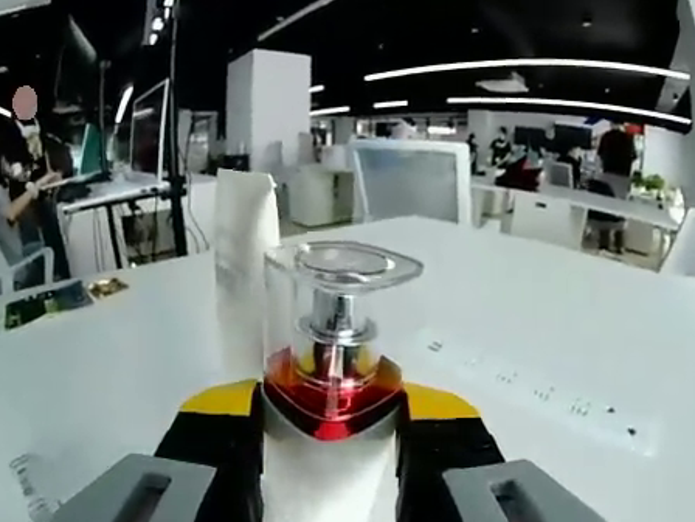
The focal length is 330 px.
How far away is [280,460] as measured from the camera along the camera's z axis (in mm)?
95

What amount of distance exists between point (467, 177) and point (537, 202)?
1216 millimetres

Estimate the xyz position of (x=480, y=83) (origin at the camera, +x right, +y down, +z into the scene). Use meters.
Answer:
(2.236, -2.861, 4.517)

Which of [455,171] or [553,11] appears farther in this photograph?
[553,11]

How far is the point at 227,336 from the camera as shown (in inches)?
5.54

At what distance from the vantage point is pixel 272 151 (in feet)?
14.23

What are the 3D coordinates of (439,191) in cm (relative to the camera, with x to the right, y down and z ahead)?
(30.5, -22.2, 103.4)

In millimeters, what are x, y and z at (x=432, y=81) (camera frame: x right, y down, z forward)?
(1440, -2917, 4713)

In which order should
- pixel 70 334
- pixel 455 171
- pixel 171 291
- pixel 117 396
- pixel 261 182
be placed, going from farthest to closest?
pixel 455 171, pixel 171 291, pixel 70 334, pixel 117 396, pixel 261 182

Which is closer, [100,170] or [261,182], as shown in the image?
[261,182]

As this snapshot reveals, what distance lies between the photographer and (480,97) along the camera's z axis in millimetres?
4651

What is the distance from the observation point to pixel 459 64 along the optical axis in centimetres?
409.9

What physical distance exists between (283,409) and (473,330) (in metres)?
0.33

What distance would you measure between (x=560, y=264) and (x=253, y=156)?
169.07 inches

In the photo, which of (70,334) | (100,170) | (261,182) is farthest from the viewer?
(100,170)

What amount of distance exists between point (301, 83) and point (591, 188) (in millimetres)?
4165

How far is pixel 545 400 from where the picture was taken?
0.24 metres

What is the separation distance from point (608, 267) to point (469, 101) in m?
5.19

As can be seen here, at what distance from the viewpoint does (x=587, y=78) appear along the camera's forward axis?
139.95 inches

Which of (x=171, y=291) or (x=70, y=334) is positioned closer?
(x=70, y=334)

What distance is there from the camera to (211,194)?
1879 millimetres

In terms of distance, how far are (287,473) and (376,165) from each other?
3.599 feet

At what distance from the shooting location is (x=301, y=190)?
12.334 ft
